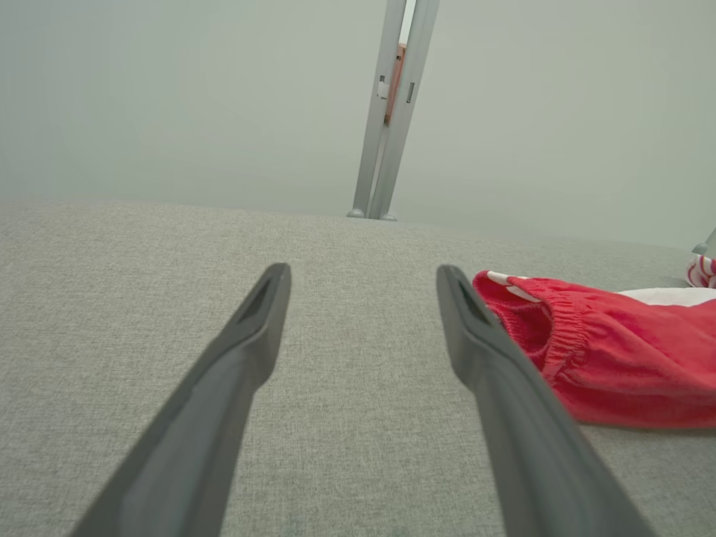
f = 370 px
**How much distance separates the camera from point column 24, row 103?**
around 21.9 inches

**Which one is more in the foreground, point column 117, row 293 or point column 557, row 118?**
point column 117, row 293

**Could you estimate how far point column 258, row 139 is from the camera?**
around 25.8 inches

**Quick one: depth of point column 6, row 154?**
around 23.4 inches

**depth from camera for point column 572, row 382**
around 8.6 inches

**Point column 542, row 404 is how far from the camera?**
around 2.6 inches

